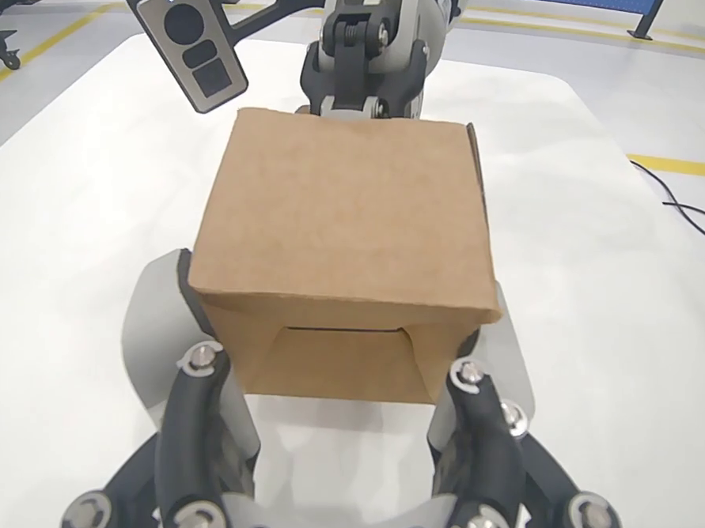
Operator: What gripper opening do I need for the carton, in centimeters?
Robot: 7.8 cm
